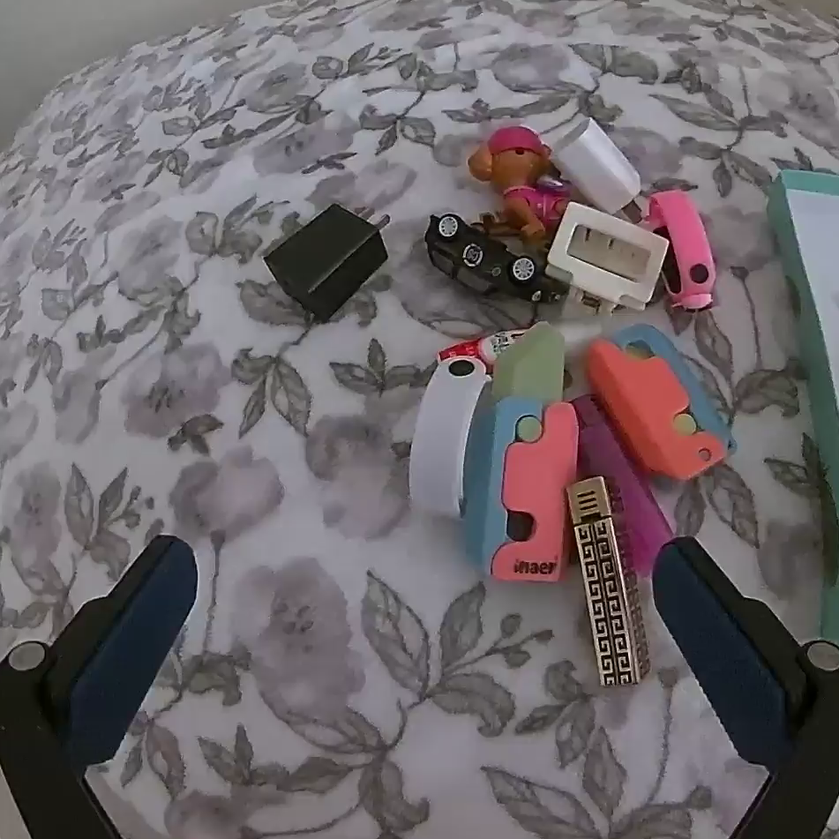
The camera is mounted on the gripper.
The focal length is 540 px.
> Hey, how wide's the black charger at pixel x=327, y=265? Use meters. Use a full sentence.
Edge to edge, the black charger at pixel x=327, y=265 spans 0.055 m.
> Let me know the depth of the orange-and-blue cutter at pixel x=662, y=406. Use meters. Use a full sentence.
In this image, the depth of the orange-and-blue cutter at pixel x=662, y=406 is roughly 0.202 m.
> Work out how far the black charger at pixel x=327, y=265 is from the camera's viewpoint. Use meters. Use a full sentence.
In this image, the depth of the black charger at pixel x=327, y=265 is roughly 0.262 m.
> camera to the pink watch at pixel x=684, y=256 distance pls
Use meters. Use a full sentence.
From the lens, the pink watch at pixel x=684, y=256 is about 0.202 m away.
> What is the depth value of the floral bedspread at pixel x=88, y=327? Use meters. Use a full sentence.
The floral bedspread at pixel x=88, y=327 appears at a camera distance of 0.326 m.
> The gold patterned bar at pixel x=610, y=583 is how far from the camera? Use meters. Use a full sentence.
The gold patterned bar at pixel x=610, y=583 sits 0.178 m from the camera.
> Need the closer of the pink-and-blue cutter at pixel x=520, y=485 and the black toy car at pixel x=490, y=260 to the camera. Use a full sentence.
Between the black toy car at pixel x=490, y=260 and the pink-and-blue cutter at pixel x=520, y=485, the nearer to the camera turns out to be the pink-and-blue cutter.
